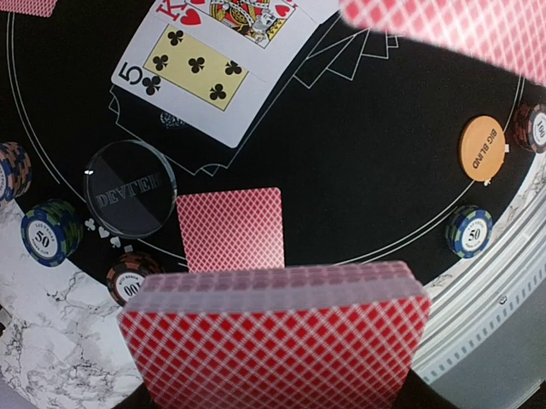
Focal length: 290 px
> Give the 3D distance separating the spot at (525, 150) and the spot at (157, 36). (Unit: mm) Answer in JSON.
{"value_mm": 285}
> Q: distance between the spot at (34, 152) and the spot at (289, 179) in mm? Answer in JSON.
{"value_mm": 175}
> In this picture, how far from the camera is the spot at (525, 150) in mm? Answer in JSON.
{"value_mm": 177}
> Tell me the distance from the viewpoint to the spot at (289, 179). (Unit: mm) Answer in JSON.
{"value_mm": 169}
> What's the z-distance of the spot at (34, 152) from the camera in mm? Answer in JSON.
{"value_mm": 144}
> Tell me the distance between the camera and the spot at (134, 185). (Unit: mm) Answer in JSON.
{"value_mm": 153}
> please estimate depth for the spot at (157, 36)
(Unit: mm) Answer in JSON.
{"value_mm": 134}
